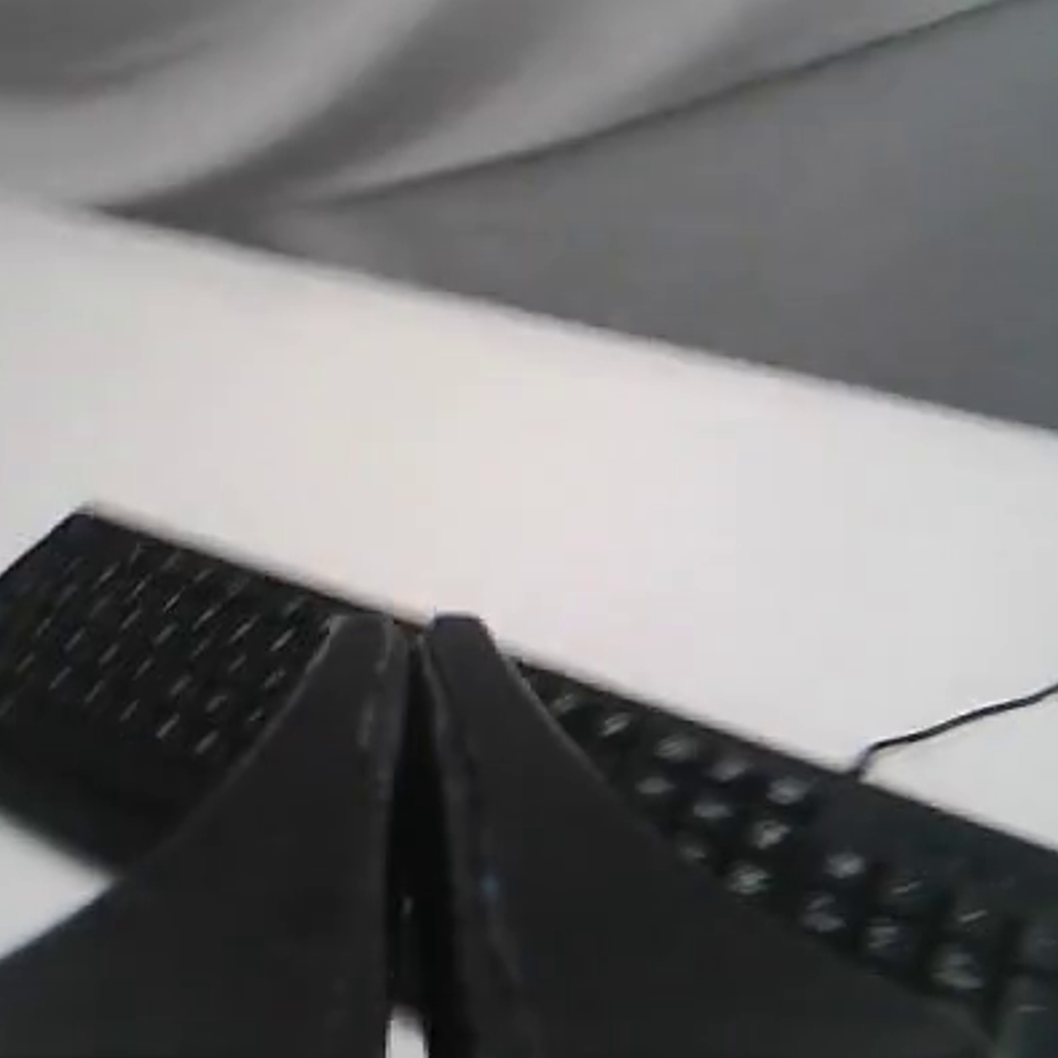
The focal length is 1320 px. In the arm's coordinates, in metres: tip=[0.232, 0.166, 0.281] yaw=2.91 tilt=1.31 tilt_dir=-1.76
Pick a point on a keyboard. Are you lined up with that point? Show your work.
Keyboard: at (113, 652)
Spot straight below the gripper: below the image
Error right in the image ~ -0.150 m
Error up in the image ~ 0.308 m
Image right, in the arm's axes = (cos(yaw), sin(yaw)) = (cos(2.91), sin(2.91)) = (-0.973, 0.230)
Image up, in the arm's axes = (-sin(yaw), cos(yaw)) = (-0.230, -0.973)
Move = error right * image right + error up * image up = -0.150 * (-0.973, 0.230) + 0.308 * (-0.230, -0.973) = (0.075, -0.334) m
Target = tip + move = (0.232, 0.166) + (0.075, -0.334) = (0.307, -0.168) m
Length of the move = sqrt(0.075**2 + (-0.334)**2) = 0.342 m
Lined up (within 0.02 m)? 0.342 >= 0.02, so no
